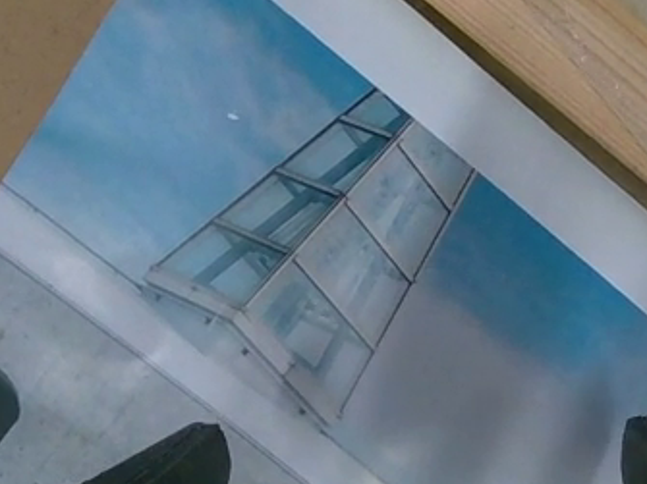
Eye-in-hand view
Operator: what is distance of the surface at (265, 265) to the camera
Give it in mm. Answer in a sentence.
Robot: The camera is separated from the surface at (265, 265) by 165 millimetres.
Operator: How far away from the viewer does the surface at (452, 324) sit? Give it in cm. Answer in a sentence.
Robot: The range from the camera to the surface at (452, 324) is 15.8 centimetres.
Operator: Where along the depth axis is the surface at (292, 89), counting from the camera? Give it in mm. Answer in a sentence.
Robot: Relative to the camera, the surface at (292, 89) sits at a depth of 156 millimetres.
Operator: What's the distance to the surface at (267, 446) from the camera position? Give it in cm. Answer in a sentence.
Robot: Along the camera's viewing axis, the surface at (267, 446) is 17.2 centimetres out.
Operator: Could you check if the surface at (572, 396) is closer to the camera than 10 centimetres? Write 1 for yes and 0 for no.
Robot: 0
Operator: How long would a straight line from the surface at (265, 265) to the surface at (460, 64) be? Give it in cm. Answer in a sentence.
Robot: distance from the surface at (265, 265) to the surface at (460, 64) is roughly 5.3 centimetres
